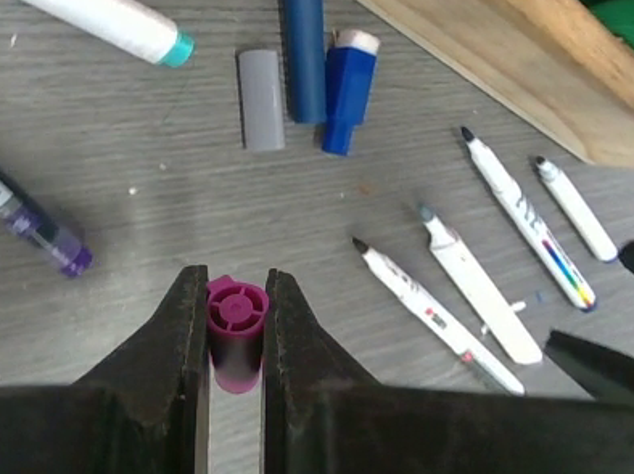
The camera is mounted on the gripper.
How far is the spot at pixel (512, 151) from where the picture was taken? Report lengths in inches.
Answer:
approx. 11.1 in
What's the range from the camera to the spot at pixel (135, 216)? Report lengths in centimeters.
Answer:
approx. 17.8 cm
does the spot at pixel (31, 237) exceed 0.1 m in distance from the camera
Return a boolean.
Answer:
true
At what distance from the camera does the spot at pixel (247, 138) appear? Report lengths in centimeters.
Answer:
approx. 19.3 cm
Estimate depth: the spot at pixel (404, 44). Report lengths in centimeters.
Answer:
approx. 23.3 cm
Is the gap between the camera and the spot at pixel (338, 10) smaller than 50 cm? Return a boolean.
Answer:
true
